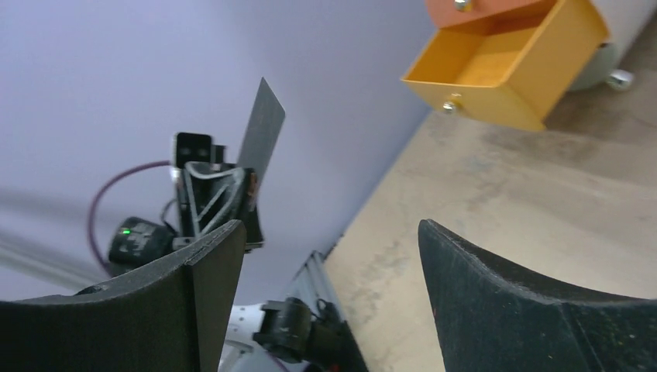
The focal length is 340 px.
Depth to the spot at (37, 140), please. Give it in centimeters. Roughly 62.4 cm
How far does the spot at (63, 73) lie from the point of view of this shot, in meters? Roughly 0.594 m
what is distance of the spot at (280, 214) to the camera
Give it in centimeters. Roughly 79.9 cm
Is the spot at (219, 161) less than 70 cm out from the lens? Yes
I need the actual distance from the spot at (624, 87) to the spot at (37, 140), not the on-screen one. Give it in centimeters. Roughly 93.7 cm
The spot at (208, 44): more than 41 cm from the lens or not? Yes
